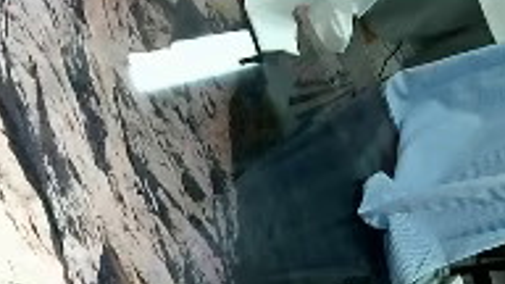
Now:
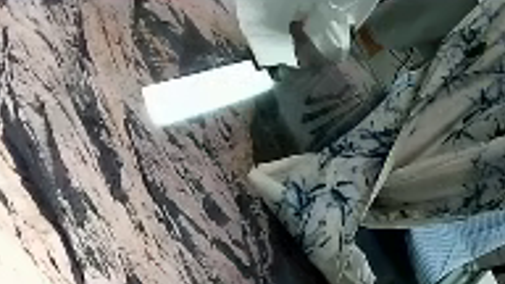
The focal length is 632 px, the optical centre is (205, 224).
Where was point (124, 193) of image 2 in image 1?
[108, 163]
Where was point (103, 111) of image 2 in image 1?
[94, 77]
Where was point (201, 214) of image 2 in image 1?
[179, 189]
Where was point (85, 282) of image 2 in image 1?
[63, 251]
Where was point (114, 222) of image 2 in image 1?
[95, 191]
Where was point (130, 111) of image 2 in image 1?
[119, 80]
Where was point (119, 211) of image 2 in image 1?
[101, 181]
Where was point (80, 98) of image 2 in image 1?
[72, 62]
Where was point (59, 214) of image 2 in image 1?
[43, 180]
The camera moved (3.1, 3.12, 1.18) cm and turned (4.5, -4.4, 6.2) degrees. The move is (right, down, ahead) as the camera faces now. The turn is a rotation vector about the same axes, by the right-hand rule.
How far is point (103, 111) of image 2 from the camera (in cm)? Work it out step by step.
Match in image 1: (94, 77)
Lens distortion: small
With the camera's turn undone = (94, 77) rotated by (-4.5, 4.4, -6.2) degrees = (132, 140)
Shift in x = 132 - 103 = 29 px
Pixels from centre = 132 - 205 = -73 px
Depth = (focal length × move right - pixels from centre × move ahead) / shift = (632 × 3.1 - (-73) × 1.18) / 29 = (1959.2 - (-86.14)) / 29 = 2045.34 / 29 = 70.5 cm
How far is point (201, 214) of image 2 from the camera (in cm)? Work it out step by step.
Match in image 1: (179, 189)
Lens distortion: small
With the camera's turn undone = (179, 189) rotated by (-4.5, 4.4, -6.2) degrees = (227, 239)
Shift in x = 227 - 201 = 26 px
Pixels from centre = 227 - 205 = 22 px
Depth = (focal length × move right - pixels from centre × move ahead) / shift = (632 × 3.1 - 22 × 1.18) / 26 = (1959.2 - 25.96) / 26 = 1933.24 / 26 = 74.4 cm
